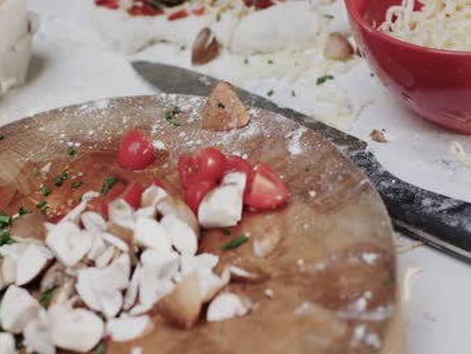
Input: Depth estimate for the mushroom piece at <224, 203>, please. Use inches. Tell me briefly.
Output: About 22.4 in.
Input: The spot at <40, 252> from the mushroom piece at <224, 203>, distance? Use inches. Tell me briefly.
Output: It's about 3.7 in.
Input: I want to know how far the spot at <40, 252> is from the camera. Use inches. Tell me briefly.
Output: 22.4 in.
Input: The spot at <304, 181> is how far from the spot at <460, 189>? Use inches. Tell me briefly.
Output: Looks like 4.2 in.
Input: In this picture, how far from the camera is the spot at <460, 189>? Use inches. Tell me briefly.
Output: Its depth is about 25.4 in.
